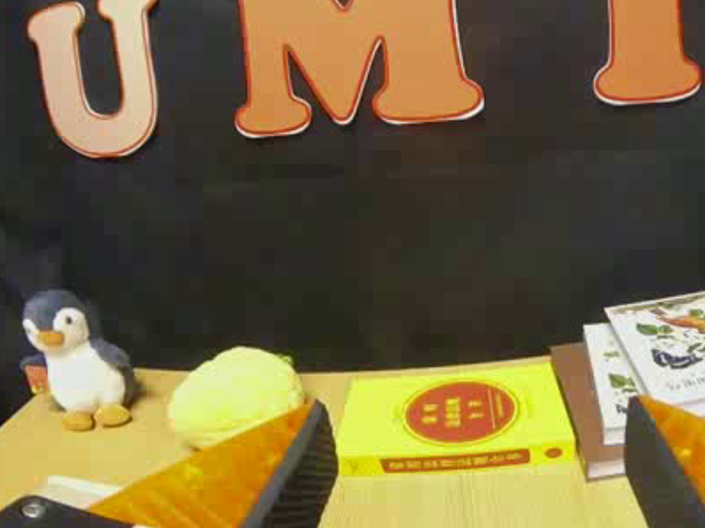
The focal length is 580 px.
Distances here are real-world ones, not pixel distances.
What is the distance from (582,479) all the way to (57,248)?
994mm

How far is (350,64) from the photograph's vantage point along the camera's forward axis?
0.78 metres

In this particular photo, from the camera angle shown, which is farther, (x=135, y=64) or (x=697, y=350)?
(x=135, y=64)

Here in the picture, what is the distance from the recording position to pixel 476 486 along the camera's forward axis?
1.878 feet

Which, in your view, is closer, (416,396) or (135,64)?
(416,396)

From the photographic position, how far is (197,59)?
2.737 feet

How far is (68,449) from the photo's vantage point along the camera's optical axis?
0.72 metres

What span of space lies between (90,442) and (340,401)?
368mm

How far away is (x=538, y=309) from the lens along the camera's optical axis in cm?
84.3

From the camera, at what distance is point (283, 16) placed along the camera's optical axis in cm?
77.6

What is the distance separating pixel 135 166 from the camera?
0.93 m

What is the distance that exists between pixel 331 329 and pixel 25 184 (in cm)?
67.6

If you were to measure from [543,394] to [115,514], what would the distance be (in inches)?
24.71

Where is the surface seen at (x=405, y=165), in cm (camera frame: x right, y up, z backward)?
(7.4, 16.1, -81.5)

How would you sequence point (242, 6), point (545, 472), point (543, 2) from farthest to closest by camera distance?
point (242, 6) → point (543, 2) → point (545, 472)

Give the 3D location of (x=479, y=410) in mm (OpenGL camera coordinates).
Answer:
(139, -199, -646)

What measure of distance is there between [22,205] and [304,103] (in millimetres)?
654

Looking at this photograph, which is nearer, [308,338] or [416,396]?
[416,396]

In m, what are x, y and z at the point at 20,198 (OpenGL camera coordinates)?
(-0.674, 0.114, -1.026)

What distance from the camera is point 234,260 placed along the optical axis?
37.13 inches

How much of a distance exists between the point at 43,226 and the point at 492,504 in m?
0.95

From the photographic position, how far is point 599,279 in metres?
0.80

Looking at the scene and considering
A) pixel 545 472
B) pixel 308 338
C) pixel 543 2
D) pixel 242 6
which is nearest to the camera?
pixel 545 472
